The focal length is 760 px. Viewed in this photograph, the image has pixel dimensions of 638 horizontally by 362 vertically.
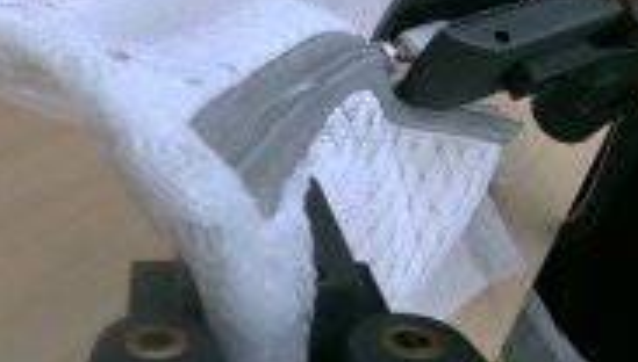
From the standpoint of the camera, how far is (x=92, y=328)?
164mm

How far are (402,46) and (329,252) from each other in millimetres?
94

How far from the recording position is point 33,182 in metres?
0.164

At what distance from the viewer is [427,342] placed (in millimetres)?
75

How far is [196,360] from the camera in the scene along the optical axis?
0.226 feet

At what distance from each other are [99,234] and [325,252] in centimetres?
9.8

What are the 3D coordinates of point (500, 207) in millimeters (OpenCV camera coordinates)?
(72, 11, 329)

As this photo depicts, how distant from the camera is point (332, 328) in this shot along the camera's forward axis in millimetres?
83

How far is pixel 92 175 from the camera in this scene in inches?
6.99

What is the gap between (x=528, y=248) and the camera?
339 millimetres

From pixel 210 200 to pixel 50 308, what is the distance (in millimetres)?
90

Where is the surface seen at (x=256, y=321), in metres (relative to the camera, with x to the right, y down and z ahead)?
(-0.007, 0.015, 0.080)

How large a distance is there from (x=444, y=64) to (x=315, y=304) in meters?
0.094

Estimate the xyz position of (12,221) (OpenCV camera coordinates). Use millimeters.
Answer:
(-67, 9, 157)

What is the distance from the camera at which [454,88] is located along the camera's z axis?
172mm

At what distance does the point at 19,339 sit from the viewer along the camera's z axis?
14.9 centimetres
